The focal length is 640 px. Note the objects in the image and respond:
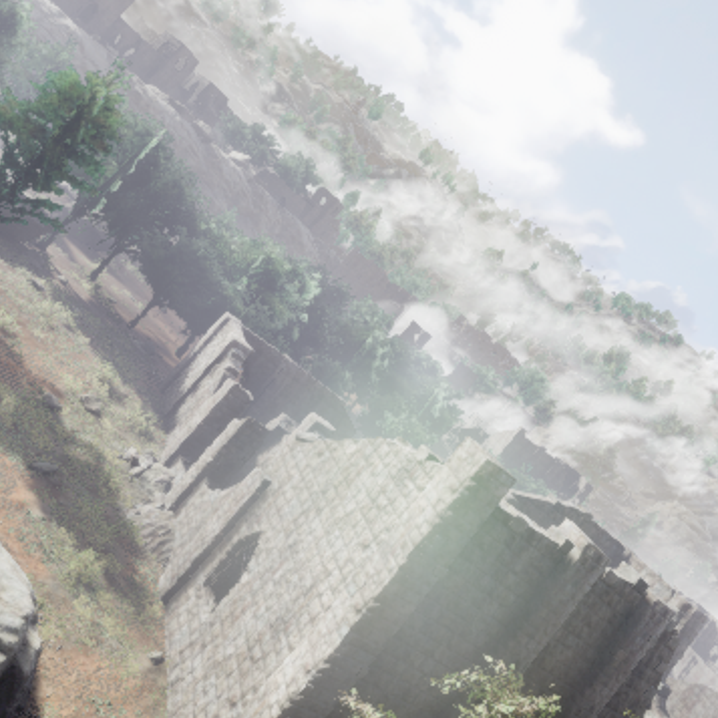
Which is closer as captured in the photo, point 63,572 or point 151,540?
point 63,572

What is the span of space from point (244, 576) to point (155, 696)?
4148 millimetres

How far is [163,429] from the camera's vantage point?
129 ft

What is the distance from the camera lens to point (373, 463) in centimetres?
2170

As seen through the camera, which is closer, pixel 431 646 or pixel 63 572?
pixel 431 646

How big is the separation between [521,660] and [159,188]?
41867 mm

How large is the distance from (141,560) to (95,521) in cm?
270

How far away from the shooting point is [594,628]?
68.9 ft

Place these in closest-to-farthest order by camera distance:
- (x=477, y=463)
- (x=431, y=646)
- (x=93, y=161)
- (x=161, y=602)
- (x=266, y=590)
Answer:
(x=477, y=463) → (x=431, y=646) → (x=266, y=590) → (x=161, y=602) → (x=93, y=161)

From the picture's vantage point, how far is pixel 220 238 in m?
53.9

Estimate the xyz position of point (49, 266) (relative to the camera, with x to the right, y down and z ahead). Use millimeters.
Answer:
(-20165, -6394, 46018)

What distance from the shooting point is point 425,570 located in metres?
17.7

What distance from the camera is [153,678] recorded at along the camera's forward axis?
76.1ft

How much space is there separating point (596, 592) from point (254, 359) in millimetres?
30225

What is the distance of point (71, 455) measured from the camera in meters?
29.4

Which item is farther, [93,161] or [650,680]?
[93,161]

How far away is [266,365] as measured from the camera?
4620 cm

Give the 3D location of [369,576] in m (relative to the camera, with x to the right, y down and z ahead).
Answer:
(0.41, 5.81, 18.19)

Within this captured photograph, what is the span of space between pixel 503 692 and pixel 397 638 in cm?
848

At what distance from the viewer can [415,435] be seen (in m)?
67.7

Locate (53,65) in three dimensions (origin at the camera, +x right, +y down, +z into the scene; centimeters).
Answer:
(-2704, -2667, 6055)

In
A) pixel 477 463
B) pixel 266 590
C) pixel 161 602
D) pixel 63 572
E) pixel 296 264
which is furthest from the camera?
pixel 296 264

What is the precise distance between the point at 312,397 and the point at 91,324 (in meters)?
15.0
